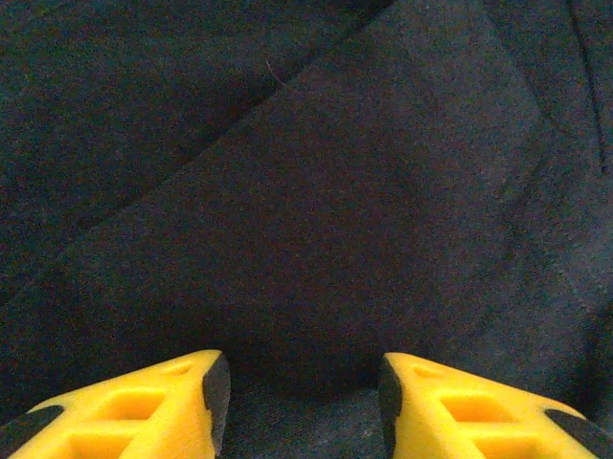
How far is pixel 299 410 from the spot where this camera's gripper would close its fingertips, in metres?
0.01

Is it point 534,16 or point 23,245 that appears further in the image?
point 534,16

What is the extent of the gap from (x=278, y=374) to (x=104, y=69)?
8.5 cm

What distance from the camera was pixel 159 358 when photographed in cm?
9.2

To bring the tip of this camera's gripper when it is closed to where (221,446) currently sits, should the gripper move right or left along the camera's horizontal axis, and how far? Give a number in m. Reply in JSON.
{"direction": "left", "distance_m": 0.020}

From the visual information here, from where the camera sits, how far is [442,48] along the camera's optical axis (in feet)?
0.36

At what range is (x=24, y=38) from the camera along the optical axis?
0.08 meters

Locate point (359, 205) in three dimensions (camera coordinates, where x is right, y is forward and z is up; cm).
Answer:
(1.6, 10.3, 0.8)

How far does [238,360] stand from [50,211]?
0.187 ft

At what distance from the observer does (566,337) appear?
11.2cm

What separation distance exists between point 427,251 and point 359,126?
0.04 meters

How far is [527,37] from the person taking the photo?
119 mm

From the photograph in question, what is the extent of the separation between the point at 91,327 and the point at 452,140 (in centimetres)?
10.7

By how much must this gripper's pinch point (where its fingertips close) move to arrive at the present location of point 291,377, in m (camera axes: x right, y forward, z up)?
(-0.003, 0.003, -0.003)

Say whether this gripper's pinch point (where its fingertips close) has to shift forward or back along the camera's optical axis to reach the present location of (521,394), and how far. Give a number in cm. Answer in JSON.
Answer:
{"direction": "back", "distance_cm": 2.4}

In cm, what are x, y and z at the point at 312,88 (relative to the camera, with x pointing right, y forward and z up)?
(0.3, 10.3, 4.0)

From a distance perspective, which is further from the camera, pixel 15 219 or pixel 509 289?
pixel 509 289

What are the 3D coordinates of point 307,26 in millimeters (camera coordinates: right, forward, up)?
(2, 99, 54)

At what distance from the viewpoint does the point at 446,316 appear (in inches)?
4.03

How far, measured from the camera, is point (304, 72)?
0.336 ft

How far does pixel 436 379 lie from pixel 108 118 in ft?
0.30

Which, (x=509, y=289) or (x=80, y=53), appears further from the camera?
(x=509, y=289)

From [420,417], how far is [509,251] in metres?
0.07

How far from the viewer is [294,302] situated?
0.10 m

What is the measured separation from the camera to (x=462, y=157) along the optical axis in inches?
4.33
